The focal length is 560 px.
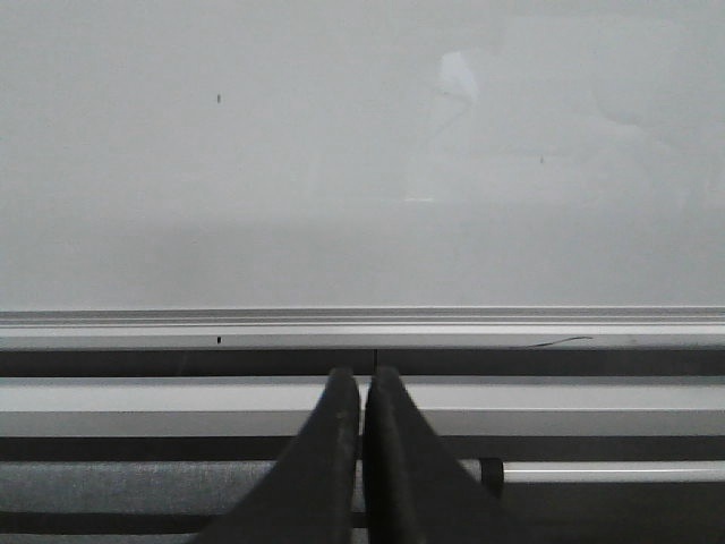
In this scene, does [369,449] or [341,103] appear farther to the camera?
[341,103]

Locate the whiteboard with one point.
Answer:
(363, 147)

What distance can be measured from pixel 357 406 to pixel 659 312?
0.963ft

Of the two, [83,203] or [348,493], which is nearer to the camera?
[348,493]

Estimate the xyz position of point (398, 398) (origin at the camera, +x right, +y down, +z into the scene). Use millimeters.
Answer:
(6, 26, 97)

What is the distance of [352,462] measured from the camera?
8.0cm

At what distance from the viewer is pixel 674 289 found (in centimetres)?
32.2

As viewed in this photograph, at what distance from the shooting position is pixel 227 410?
31.3 centimetres

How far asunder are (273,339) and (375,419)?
0.23 meters

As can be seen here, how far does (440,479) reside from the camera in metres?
0.07

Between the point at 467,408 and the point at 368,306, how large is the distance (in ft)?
0.26

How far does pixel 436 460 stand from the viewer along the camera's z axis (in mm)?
79

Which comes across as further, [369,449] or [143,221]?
[143,221]

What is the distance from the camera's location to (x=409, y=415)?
9.1cm

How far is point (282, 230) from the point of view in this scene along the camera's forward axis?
0.30 metres

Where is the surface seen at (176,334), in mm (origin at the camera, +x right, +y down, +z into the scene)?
(-104, 48, 313)

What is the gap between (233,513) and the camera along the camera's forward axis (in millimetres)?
65
